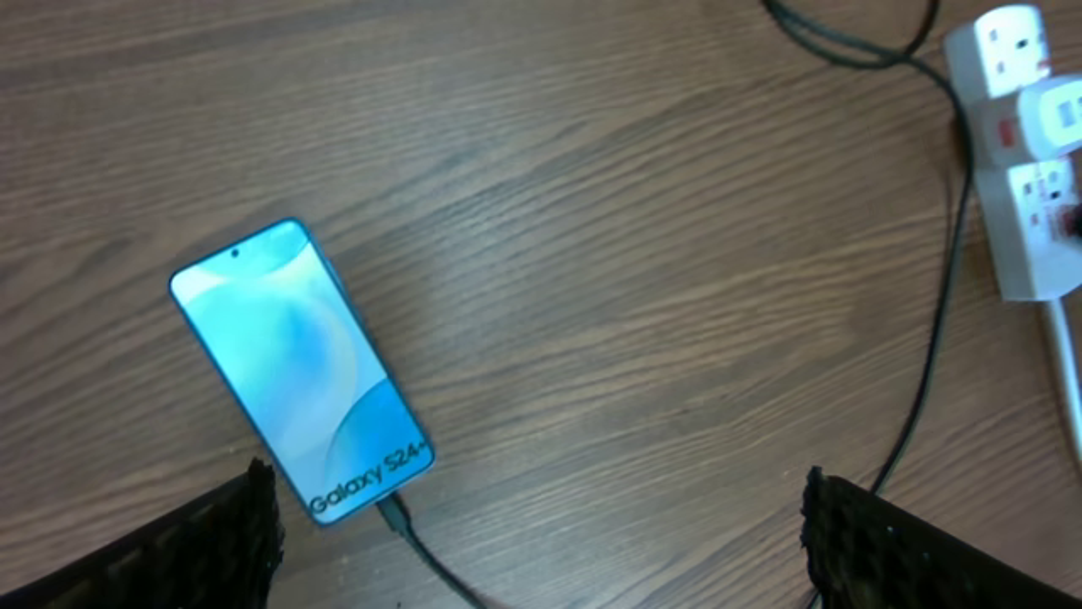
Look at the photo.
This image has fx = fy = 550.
If someone said the phone is to the right of the socket in this photo, would they be wrong?
=> Yes
Poking the phone so it moves toward the image's vertical centre line: right or left side?
=> Left
Splitting the image down the middle and listing items per half, on which half's list, right or left, does the socket appear?
=> Right
